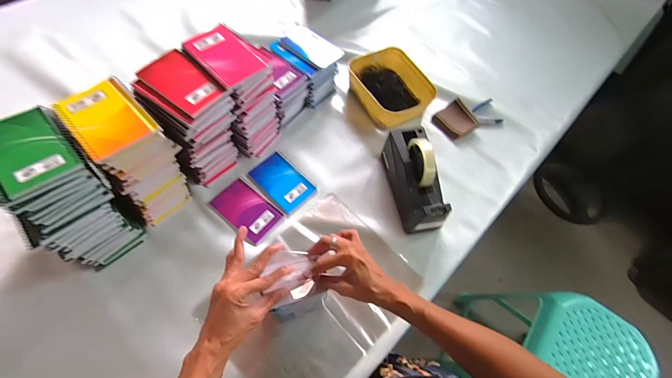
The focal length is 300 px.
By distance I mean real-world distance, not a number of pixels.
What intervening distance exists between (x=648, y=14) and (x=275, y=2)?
4.282 ft

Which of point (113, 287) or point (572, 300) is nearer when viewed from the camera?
point (113, 287)

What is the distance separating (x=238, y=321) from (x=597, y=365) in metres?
0.92

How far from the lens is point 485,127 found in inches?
29.66

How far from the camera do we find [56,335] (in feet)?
1.56

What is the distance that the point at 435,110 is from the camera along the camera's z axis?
2.527ft

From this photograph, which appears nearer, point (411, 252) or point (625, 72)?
point (411, 252)

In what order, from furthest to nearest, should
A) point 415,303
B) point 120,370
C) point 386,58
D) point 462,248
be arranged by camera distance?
1. point 386,58
2. point 462,248
3. point 120,370
4. point 415,303

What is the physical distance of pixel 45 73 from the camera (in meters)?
0.71

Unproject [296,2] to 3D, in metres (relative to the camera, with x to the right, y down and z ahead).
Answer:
(-0.126, -0.595, 0.964)

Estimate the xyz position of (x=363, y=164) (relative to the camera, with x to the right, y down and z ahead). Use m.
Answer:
(0.062, -0.056, 0.689)

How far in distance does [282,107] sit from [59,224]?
1.368 ft

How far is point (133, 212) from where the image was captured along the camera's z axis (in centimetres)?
54.6

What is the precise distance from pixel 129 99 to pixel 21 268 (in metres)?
0.36

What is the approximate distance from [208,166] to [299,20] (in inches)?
23.80

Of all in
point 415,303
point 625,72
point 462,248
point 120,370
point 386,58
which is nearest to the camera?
point 415,303

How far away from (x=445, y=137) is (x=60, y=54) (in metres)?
0.97

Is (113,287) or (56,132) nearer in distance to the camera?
(56,132)

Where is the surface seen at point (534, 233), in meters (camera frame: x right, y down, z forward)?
(1.087, 0.245, 1.656)

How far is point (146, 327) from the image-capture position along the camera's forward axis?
0.50 metres

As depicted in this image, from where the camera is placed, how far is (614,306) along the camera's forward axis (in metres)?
1.51

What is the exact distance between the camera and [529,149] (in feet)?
2.49

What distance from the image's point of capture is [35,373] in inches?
17.91
